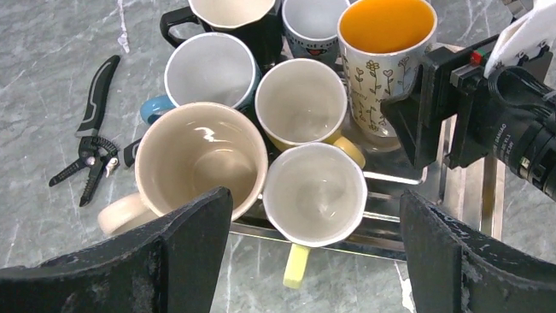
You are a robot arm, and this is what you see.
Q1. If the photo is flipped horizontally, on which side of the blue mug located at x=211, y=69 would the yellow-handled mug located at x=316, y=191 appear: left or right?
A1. left

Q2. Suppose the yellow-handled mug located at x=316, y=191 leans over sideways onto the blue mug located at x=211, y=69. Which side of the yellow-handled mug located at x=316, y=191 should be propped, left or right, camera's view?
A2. left

